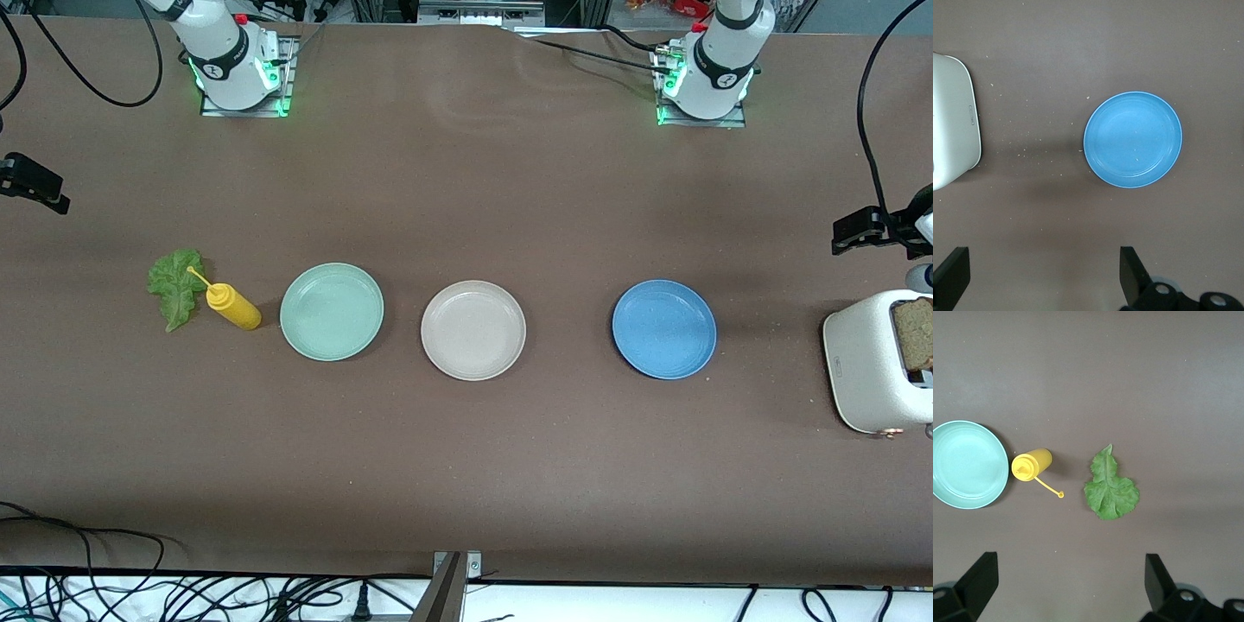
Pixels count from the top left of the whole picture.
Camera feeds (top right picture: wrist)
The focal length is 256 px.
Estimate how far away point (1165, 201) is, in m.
0.57
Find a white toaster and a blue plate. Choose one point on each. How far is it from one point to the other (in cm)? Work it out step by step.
White toaster: at (947, 107), depth ≈ 39.9 cm
Blue plate: at (1133, 140), depth ≈ 53.4 cm
Gap across the image ≈ 33.2 cm
Depth gap = 53.4 - 39.9 = 13.5 cm
Distance = √(gap across the image² + depth gap²) = √(33.2² + 13.5²) = 35.8 cm
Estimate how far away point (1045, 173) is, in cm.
56.2
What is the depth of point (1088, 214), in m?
0.58
